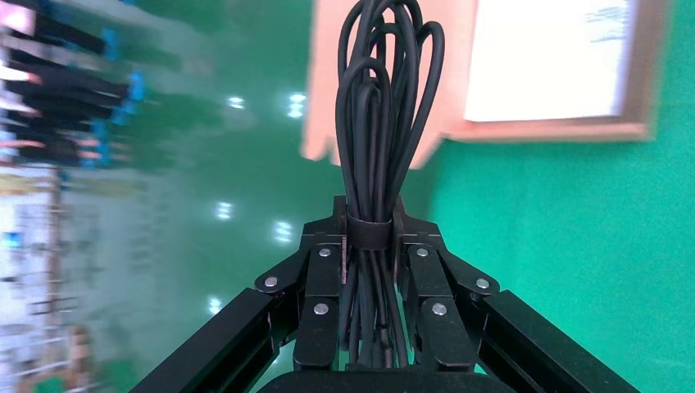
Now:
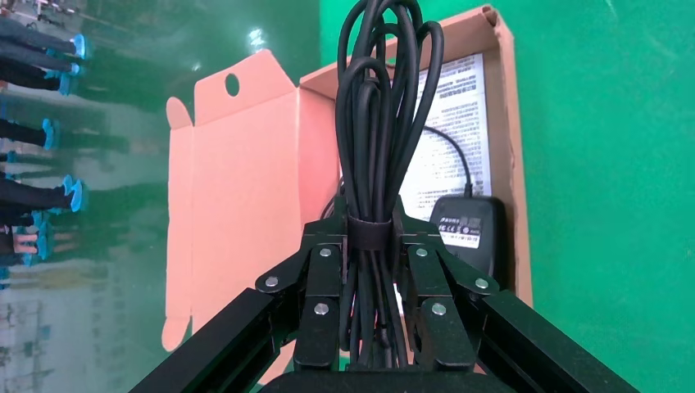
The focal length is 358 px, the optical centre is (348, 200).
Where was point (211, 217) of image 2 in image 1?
hidden
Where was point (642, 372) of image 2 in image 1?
out of view
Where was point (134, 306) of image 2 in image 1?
[248, 154]
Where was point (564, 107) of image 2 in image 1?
out of view
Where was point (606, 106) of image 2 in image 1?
out of view
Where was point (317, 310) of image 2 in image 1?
on the gripper
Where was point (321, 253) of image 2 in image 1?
on the gripper
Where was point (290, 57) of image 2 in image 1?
out of view
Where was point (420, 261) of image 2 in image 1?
on the gripper
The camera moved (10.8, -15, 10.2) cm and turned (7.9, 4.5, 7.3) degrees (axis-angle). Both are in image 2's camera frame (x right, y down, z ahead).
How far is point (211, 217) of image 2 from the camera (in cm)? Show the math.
Same point in image 1: hidden, so can't triangulate
Depth by eye ≈ 39.2 cm
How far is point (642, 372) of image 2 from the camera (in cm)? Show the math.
Same point in image 1: out of view, so can't triangulate
Depth by eye ≈ 20.1 cm
